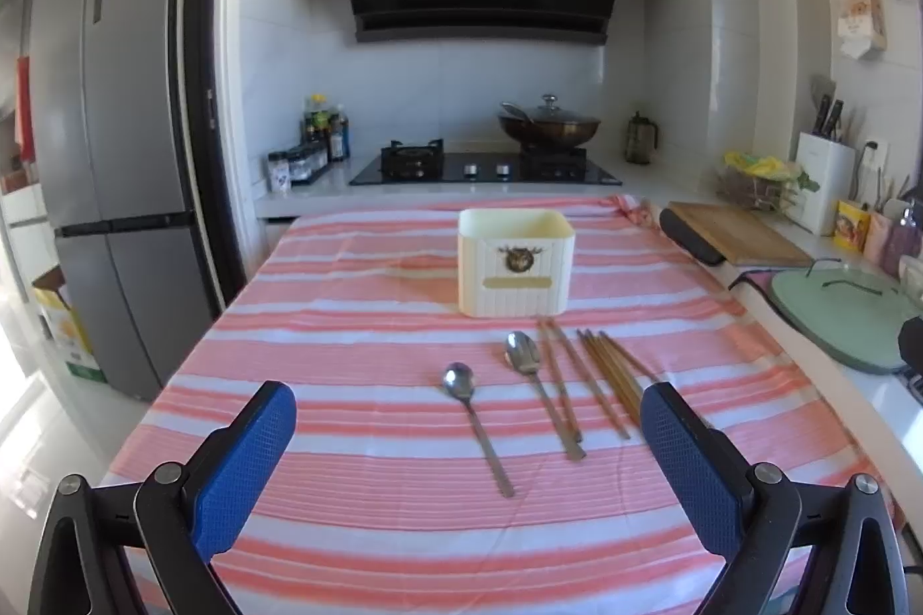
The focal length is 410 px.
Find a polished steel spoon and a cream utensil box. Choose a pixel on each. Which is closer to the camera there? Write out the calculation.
Polished steel spoon: pixel (523, 354), depth ≈ 48.2 cm
Cream utensil box: pixel (516, 256), depth ≈ 53.9 cm
Compare the depths: 48.2 < 53.9
Answer: polished steel spoon
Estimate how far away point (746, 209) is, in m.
0.881
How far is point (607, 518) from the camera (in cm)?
28.5
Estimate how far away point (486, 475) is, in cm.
34.0
